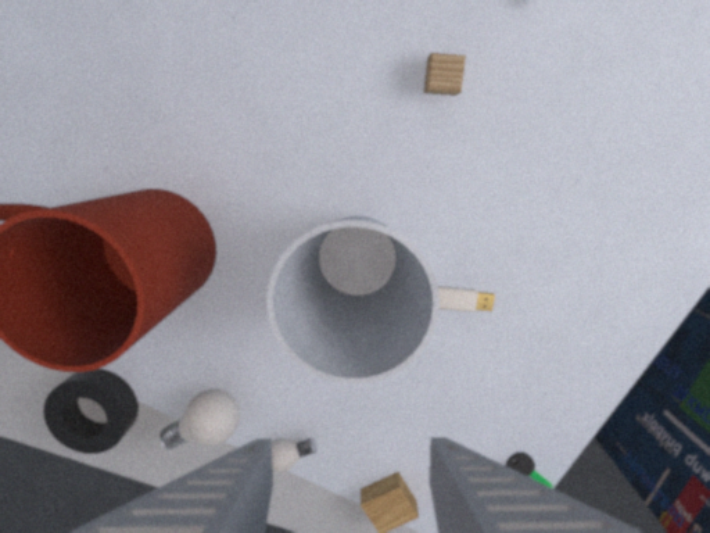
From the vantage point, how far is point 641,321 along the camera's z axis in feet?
1.047

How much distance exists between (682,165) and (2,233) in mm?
379

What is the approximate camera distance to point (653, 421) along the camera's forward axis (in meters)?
0.676

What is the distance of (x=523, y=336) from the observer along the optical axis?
32.5 cm

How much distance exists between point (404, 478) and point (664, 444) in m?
0.494

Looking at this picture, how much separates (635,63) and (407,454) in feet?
0.996

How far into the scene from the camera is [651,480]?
64.4 cm

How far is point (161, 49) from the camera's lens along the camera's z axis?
0.284m

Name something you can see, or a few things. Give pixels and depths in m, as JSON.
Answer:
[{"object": "key", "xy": [526, 467], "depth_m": 0.347}, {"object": "mug", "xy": [88, 281], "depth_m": 0.289}, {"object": "bulb", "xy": [204, 421], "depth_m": 0.307}, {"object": "plug", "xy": [465, 299], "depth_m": 0.311}, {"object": "block", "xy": [388, 503], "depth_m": 0.342}, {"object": "cube", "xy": [444, 74], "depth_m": 0.264}]

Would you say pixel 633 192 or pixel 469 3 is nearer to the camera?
pixel 469 3

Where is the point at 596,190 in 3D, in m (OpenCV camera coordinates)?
(0.156, -0.049, 0.298)

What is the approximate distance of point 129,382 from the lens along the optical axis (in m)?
0.342

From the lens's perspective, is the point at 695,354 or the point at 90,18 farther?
the point at 695,354

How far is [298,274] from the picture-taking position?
26.1 centimetres

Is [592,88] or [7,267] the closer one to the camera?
[7,267]

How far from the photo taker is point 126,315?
0.942ft

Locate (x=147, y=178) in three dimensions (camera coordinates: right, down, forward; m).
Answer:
(-0.136, -0.058, 0.304)

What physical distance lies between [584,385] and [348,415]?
17.2cm
